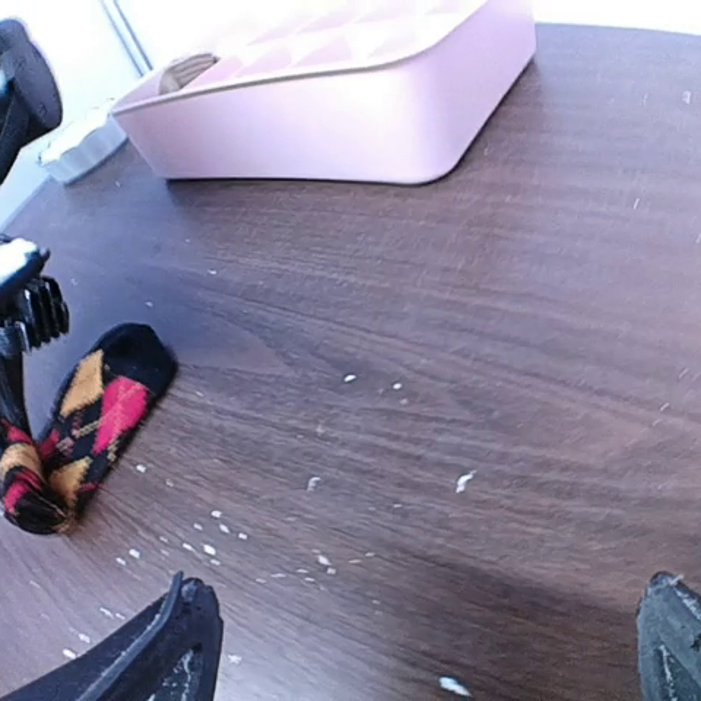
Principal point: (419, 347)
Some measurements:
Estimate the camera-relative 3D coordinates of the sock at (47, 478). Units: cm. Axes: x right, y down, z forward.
(-18.8, 6.6, 19.6)
